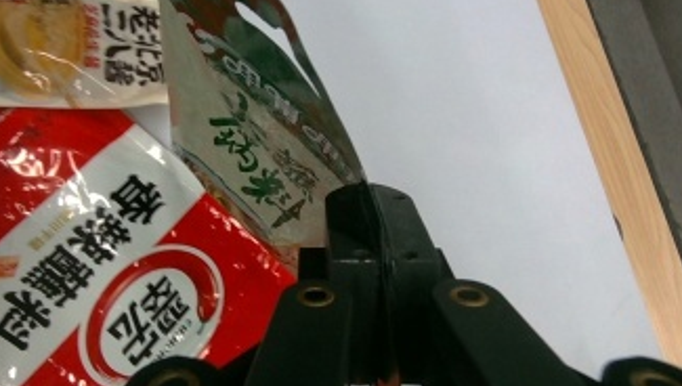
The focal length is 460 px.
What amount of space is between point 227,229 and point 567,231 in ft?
0.905

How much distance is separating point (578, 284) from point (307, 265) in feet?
1.156

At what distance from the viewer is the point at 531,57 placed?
39.6 centimetres

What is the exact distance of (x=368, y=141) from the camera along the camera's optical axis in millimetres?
329

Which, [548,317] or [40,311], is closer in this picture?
[40,311]

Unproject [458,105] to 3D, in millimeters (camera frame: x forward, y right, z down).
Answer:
(362, 92, -68)

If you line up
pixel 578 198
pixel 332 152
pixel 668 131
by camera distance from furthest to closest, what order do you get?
pixel 668 131 > pixel 578 198 > pixel 332 152

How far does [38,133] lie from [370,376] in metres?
0.239

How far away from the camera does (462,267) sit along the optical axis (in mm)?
340

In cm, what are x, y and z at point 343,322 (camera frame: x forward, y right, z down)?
(6.6, 0.0, 1.9)

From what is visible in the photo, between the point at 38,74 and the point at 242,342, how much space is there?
18.5cm

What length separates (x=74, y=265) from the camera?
0.798 ft

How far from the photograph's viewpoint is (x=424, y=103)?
0.351m

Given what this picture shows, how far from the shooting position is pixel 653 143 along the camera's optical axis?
1.338 meters

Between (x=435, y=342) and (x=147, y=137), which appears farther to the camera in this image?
(x=147, y=137)

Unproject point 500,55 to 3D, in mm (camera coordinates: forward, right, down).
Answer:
(384, 133, -115)

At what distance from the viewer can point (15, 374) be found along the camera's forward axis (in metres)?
0.224

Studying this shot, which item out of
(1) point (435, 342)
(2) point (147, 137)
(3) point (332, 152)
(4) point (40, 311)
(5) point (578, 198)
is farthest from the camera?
(5) point (578, 198)

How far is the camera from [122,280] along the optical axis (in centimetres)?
25.1

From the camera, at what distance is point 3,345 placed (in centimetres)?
22.3

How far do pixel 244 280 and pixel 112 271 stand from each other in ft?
0.244

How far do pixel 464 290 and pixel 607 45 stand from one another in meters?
1.534
